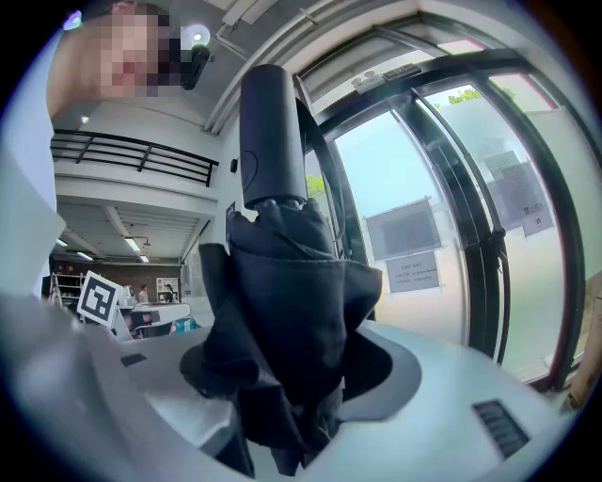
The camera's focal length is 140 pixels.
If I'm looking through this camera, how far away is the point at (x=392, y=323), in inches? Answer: Approximately 29.1 in.
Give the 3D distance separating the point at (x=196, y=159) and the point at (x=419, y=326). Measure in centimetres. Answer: About 378.6 cm, straight-line.
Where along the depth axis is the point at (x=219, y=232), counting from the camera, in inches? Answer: I'd say 74.1 in.
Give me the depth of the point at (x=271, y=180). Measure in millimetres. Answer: Estimated at 94 mm.
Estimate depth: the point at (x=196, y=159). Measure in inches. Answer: It's about 84.7 in away.
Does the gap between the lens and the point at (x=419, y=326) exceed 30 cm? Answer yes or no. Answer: yes
